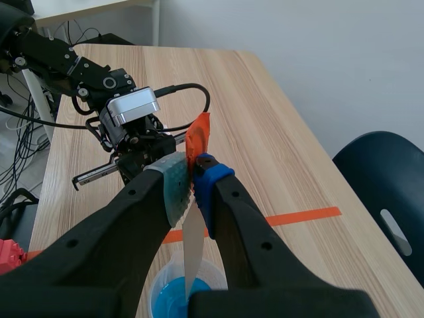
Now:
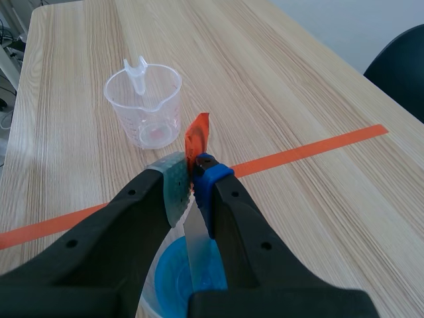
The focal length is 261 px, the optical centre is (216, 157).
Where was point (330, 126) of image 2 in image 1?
[299, 202]
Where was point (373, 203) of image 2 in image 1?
[318, 271]
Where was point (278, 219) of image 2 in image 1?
hidden
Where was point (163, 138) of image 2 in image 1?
hidden
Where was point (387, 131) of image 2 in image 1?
[340, 213]
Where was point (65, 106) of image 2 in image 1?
[93, 146]
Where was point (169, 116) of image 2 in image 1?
hidden
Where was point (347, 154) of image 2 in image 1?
[307, 228]
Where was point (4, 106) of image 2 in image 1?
[9, 103]
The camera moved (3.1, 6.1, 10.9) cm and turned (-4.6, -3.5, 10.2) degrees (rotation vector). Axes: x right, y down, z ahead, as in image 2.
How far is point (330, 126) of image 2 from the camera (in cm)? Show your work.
Match in image 1: (299, 202)
Lens distortion: small
Corrected for the turn = (299, 202) rotated by (4.6, 3.5, -10.2) degrees = (321, 165)
Parallax in y = 165 - 126 = 39 px
Pixels from centre = 165 - 157 = 8 px
Depth = (focal length * move down - pixels from centre * move ahead) / parallax = (261 * 6.1 - 8 * 10.9) / 39 = (1592.1 - 87.2) / 39 = 1504.9 / 39 = 38.6 cm
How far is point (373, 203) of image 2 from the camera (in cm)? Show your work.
Match in image 1: (318, 271)
Lens distortion: small
Corrected for the turn = (318, 271) rotated by (4.6, 3.5, -10.2) degrees = (350, 229)
Parallax in y = 229 - 203 = 26 px
Pixels from centre = 229 - 157 = 72 px
Depth = (focal length * move down - pixels from centre * move ahead) / parallax = (261 * 6.1 - 72 * 10.9) / 26 = (1592.1 - 784.8) / 26 = 807.3 / 26 = 31.0 cm
